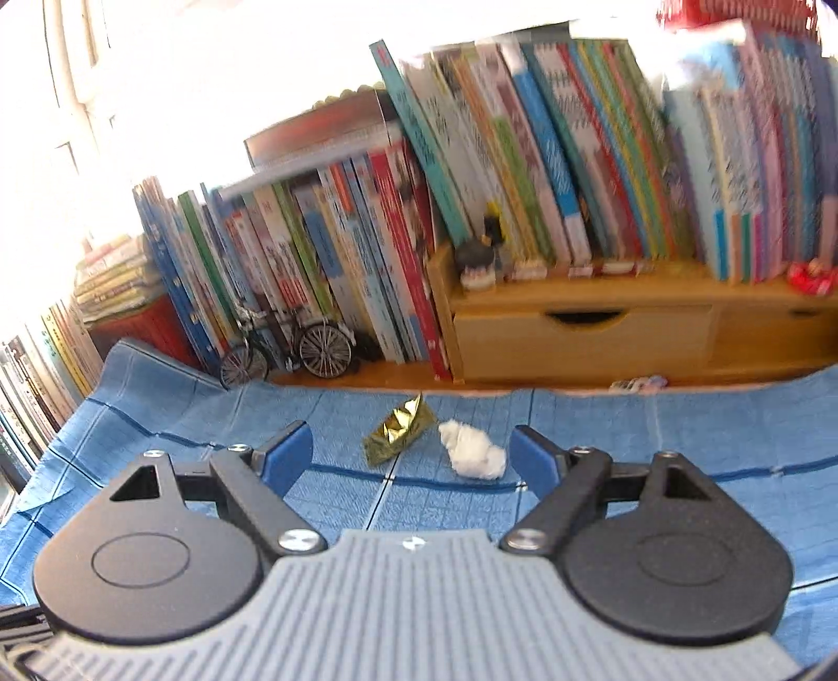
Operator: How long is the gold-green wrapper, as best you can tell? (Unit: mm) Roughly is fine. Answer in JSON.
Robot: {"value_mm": 70}
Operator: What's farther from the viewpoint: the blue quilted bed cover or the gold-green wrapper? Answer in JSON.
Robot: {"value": "blue quilted bed cover"}
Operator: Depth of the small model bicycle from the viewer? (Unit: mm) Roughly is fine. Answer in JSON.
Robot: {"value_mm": 441}
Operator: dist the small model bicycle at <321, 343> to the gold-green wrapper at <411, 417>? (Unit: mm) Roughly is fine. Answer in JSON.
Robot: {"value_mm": 169}
